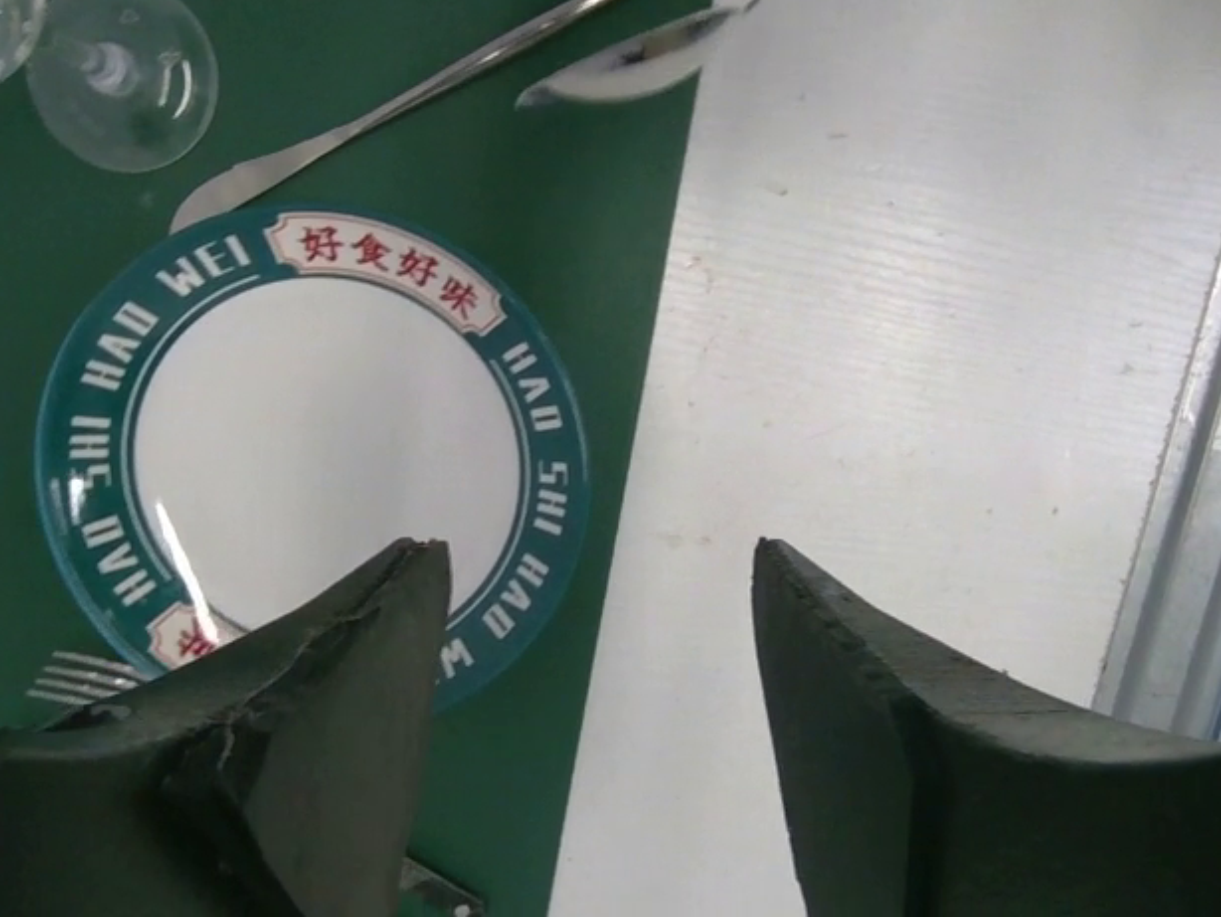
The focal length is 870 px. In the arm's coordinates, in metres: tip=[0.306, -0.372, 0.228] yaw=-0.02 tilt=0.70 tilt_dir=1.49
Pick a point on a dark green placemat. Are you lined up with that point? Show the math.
Dark green placemat: pixel (541, 189)
Going straight down, the gripper lands at: (579, 413)
Offset right in the picture: about -0.015 m
Offset up in the picture: about 0.085 m
Picture right, in the arm's axes = (cos(yaw), sin(yaw)) = (cos(-0.02), sin(-0.02)) = (1.000, -0.020)
Picture up, in the arm's axes = (-sin(yaw), cos(yaw)) = (0.020, 1.000)
Move = offset right * picture right + offset up * picture up = -0.015 * (1.000, -0.020) + 0.085 * (0.020, 1.000) = (-0.013, 0.085) m
New position = tip + move = (0.306, -0.372) + (-0.013, 0.085) = (0.293, -0.287) m
Length of the move = sqrt((-0.013)^2 + 0.085^2) = 0.086 m
Lined up (within 0.02 m)? 0.086 >= 0.02, so no
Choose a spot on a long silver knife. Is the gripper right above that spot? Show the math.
Long silver knife: pixel (255, 176)
Going straight down, the gripper lands at: (579, 413)
Offset right in the picture: about -0.125 m
Offset up in the picture: about 0.090 m
Picture right, in the arm's axes = (cos(yaw), sin(yaw)) = (cos(-0.02), sin(-0.02)) = (1.000, -0.020)
Picture up, in the arm's axes = (-sin(yaw), cos(yaw)) = (0.020, 1.000)
Move = offset right * picture right + offset up * picture up = -0.125 * (1.000, -0.020) + 0.090 * (0.020, 1.000) = (-0.123, 0.092) m
New position = tip + move = (0.306, -0.372) + (-0.123, 0.092) = (0.183, -0.280) m
Length of the move = sqrt((-0.123)^2 + 0.092^2) = 0.154 m
Lined up (within 0.02 m)? 0.154 >= 0.02, so no
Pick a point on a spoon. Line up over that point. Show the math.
Spoon: pixel (647, 62)
Going straight down, the gripper lands at: (579, 413)
Offset right in the picture: about 0.026 m
Offset up in the picture: about 0.132 m
Picture right, in the arm's axes = (cos(yaw), sin(yaw)) = (cos(-0.02), sin(-0.02)) = (1.000, -0.020)
Picture up, in the arm's axes = (-sin(yaw), cos(yaw)) = (0.020, 1.000)
Move = offset right * picture right + offset up * picture up = 0.026 * (1.000, -0.020) + 0.132 * (0.020, 1.000) = (0.029, 0.131) m
New position = tip + move = (0.306, -0.372) + (0.029, 0.131) = (0.335, -0.241) m
Length of the move = sqrt(0.029^2 + 0.131^2) = 0.134 m
Lined up before moving (within 0.02 m)? 0.134 >= 0.02, so no
